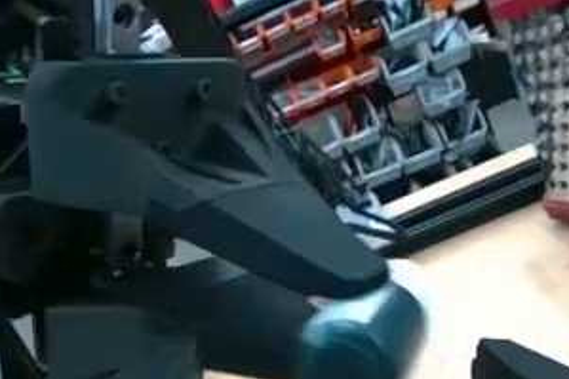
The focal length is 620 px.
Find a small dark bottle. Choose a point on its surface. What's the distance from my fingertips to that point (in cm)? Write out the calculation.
Where the fingertips would meet: at (335, 359), depth ≈ 10.9 cm
Small dark bottle: at (328, 349), depth ≈ 10.3 cm
Forward = object depth - fingertip depth = 10.3 - 10.9 = -0.6 cm
Right of the fingertips ≈ -0.2 cm
Down from the fingertips ≈ -0.3 cm
Total distance = √(forward² + right² + down²) = √((-0.6)² + (-0.2)² + (-0.3)²) = 0.7 cm
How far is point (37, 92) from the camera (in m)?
0.13
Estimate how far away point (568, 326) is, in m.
0.42
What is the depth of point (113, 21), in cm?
14.5
